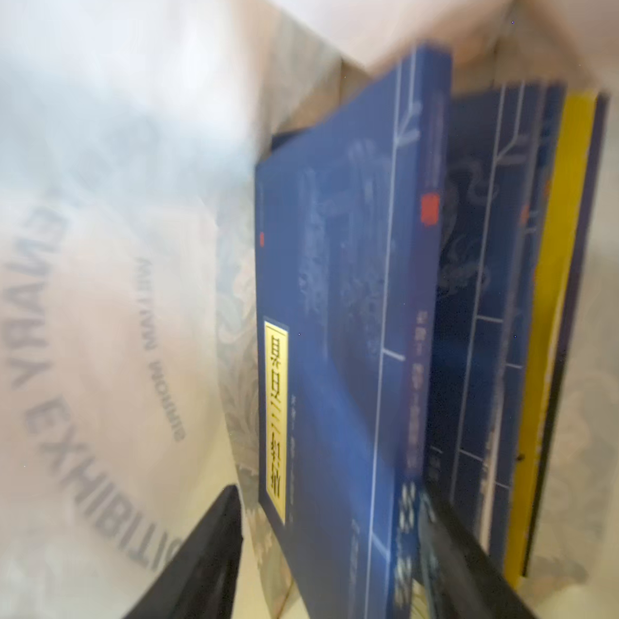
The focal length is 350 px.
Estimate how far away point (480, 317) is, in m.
0.120
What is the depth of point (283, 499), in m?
0.163
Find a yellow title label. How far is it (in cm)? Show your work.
Location: (276, 336)
Edge pixels: (274, 505), (276, 325)
Apparent span = √((276 - 274)² + (505 - 325)²) = 180 px
Physical span ≈ 8.4 cm
Distance = focal length × physical span / apparent span = 350 × 8.4 / 180 = 16.3 cm
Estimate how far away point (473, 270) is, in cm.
12.1
